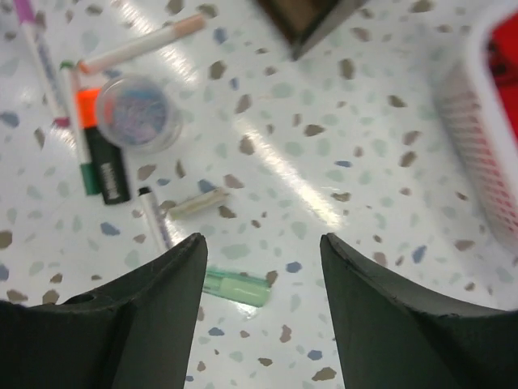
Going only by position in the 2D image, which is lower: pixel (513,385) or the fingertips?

Pixel (513,385)

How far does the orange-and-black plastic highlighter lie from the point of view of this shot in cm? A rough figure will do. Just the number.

29

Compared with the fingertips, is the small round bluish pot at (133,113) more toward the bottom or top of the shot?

Top

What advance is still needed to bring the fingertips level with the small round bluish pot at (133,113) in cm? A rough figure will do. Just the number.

15

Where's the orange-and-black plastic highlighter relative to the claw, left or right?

left

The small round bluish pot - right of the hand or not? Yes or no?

No

